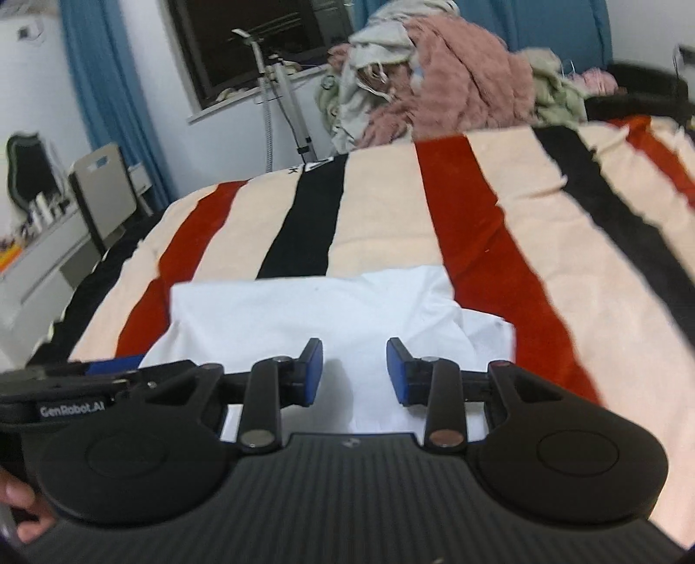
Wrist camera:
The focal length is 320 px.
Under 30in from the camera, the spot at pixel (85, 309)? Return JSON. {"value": true}
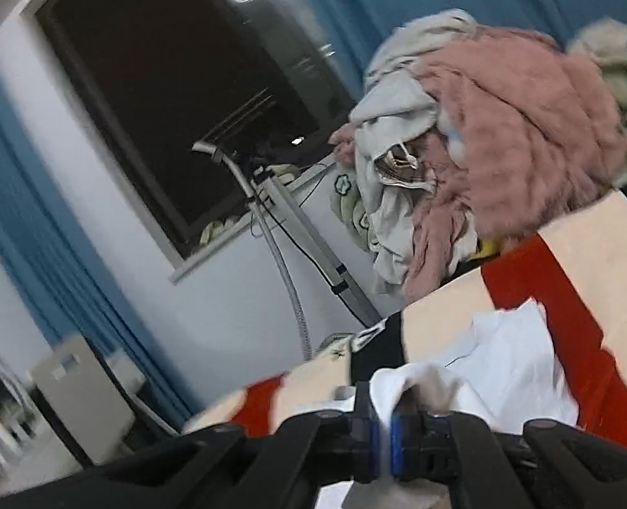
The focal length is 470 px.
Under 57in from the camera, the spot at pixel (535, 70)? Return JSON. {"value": true}
